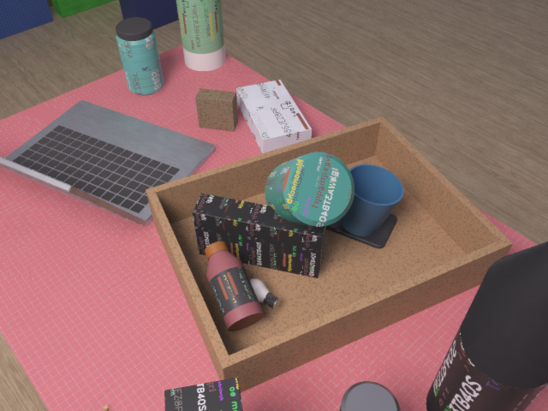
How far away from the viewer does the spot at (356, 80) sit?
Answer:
2.186 m
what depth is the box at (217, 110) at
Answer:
0.920 m
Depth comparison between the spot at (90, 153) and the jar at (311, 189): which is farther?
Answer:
The spot at (90, 153)
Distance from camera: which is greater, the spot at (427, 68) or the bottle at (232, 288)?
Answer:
The spot at (427, 68)
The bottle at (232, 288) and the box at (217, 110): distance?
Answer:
0.397 m
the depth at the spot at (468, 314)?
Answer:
0.470 m
